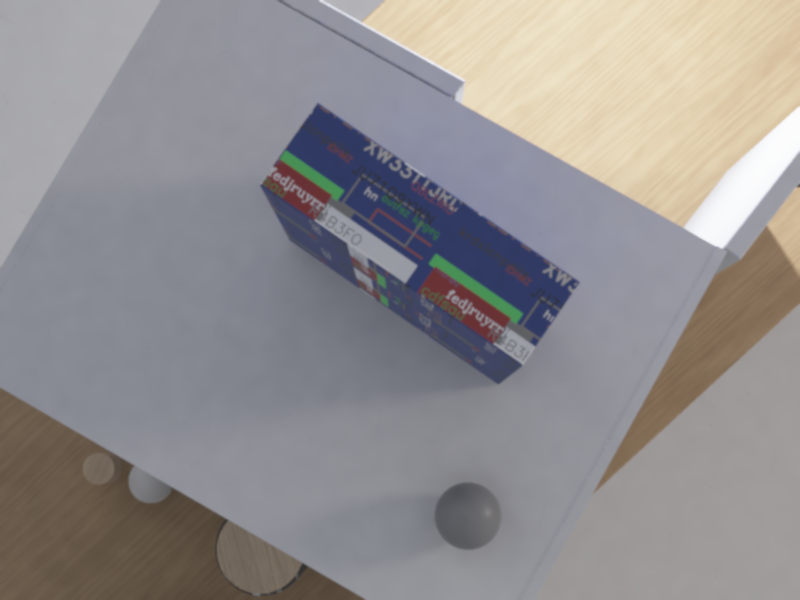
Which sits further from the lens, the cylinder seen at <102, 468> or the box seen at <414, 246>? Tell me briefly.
The cylinder, it's more distant.

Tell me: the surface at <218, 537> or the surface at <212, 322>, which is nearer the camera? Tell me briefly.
The surface at <212, 322>, I think.

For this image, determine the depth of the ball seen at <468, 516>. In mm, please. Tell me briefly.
Close to 1004 millimetres.

